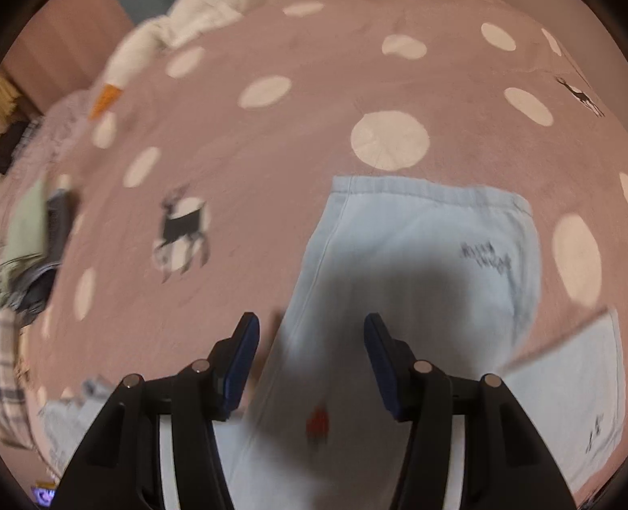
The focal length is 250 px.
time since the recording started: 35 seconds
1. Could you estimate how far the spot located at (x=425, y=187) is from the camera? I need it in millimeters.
141
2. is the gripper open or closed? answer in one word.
open
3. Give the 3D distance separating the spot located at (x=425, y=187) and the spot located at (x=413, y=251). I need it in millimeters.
45
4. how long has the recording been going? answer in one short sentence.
it has been going for 35 seconds.
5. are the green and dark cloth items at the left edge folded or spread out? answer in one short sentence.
they are folded and stacked.
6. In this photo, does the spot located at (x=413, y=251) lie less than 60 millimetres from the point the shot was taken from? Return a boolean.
False
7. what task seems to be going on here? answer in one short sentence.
the gripper seems to be handling or folding a light blue garment on a bed.
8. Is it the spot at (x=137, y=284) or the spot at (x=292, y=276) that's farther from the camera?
spot at (x=137, y=284)
